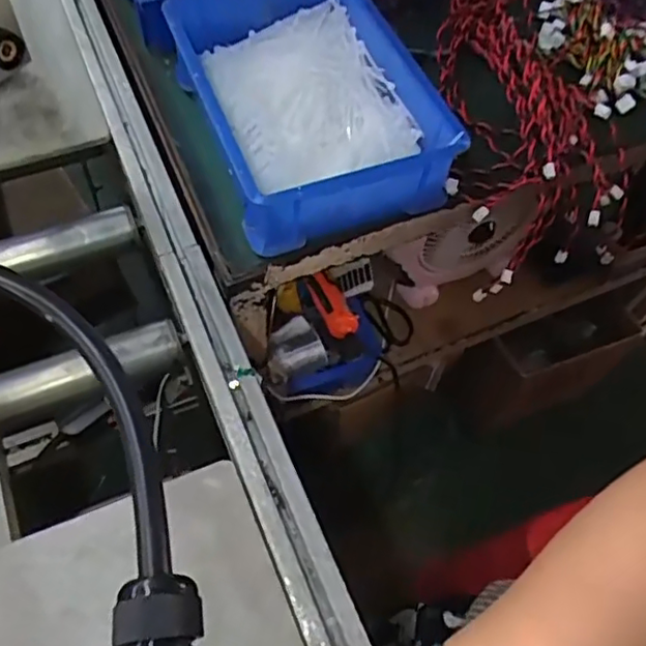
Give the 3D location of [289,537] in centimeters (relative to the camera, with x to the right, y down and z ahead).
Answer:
(-2.6, 16.2, 49.1)

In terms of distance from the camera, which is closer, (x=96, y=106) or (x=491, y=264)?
(x=96, y=106)

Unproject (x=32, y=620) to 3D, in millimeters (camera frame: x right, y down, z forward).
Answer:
(-201, 206, 445)

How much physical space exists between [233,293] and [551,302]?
2.076 feet

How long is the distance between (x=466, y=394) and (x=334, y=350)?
41.3 cm

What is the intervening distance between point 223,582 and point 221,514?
1.89 inches

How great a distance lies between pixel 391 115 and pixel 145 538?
0.530 m

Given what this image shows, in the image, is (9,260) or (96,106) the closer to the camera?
(9,260)

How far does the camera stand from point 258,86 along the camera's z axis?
0.662m

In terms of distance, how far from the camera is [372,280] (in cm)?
92.9

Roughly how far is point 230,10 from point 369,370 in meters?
0.492

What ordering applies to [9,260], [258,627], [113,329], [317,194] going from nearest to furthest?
[258,627] → [317,194] → [9,260] → [113,329]

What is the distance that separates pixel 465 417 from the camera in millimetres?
1287

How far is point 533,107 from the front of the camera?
2.167ft

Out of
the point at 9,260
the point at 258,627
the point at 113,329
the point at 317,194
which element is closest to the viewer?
the point at 258,627

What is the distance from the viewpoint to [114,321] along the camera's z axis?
45.28 inches

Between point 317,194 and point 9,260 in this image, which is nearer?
point 317,194

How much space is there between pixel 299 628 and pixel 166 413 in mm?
429

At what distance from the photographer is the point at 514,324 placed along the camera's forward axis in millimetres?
1053

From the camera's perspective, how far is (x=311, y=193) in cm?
54.6

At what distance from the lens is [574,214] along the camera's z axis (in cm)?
73.0

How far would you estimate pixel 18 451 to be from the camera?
2.618 ft

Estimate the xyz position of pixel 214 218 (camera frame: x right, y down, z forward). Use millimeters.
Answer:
(-104, -100, 623)
